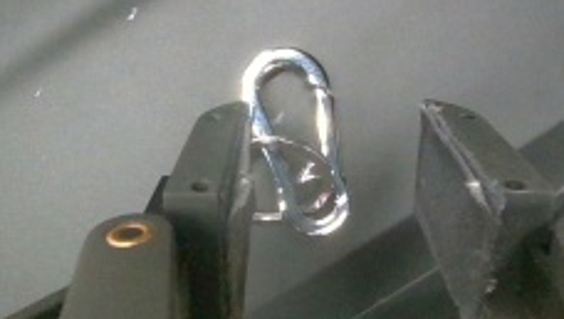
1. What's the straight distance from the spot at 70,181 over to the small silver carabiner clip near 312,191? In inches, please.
~2.5 in.
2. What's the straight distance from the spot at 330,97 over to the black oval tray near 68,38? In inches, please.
~2.8 in.
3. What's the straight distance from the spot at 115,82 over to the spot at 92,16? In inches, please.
~0.7 in.
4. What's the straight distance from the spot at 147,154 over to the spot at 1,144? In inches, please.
~1.5 in.
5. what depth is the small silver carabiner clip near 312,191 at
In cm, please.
~14.5 cm.
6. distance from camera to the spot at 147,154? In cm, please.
~14.4 cm.
